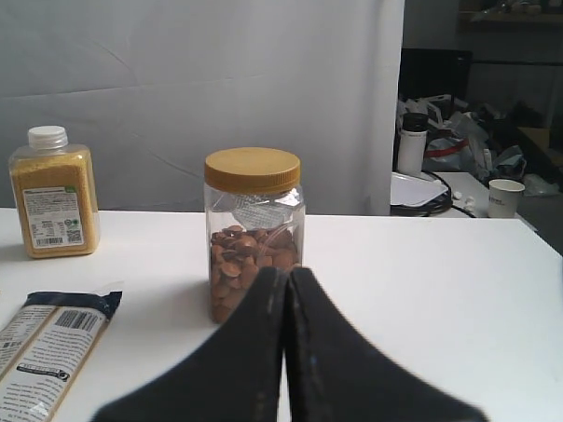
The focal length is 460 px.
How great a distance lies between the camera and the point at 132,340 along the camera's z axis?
440mm

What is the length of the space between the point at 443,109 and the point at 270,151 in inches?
132.43

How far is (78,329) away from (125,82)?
59.2cm

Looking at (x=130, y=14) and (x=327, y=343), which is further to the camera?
(x=130, y=14)

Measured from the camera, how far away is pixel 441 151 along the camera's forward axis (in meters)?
3.15

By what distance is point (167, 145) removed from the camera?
0.93 meters

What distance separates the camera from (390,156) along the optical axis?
0.94 meters

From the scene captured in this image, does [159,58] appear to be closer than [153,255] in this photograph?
No

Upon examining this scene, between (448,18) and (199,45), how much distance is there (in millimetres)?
3244

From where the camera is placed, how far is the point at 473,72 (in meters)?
3.64

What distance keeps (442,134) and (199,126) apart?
2744 mm

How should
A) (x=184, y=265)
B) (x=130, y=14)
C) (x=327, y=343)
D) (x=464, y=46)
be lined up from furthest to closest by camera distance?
(x=464, y=46)
(x=130, y=14)
(x=184, y=265)
(x=327, y=343)

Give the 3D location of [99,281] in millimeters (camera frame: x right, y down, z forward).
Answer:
(-209, 81, 532)

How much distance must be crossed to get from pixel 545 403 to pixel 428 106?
3.40 metres

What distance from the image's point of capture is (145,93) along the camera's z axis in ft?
2.93

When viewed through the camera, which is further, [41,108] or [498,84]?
[498,84]

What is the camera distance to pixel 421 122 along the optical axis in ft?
4.46

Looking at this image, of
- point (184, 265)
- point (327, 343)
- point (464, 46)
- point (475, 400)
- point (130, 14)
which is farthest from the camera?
point (464, 46)

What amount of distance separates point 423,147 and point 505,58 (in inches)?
109.73

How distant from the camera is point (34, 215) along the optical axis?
55.3 centimetres

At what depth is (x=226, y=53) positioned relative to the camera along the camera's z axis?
86.7 cm

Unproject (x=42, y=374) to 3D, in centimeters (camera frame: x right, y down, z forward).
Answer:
(-19.0, 13.0, 37.2)

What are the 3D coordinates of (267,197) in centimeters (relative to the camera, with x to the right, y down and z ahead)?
(-1.2, -1.3, 41.7)
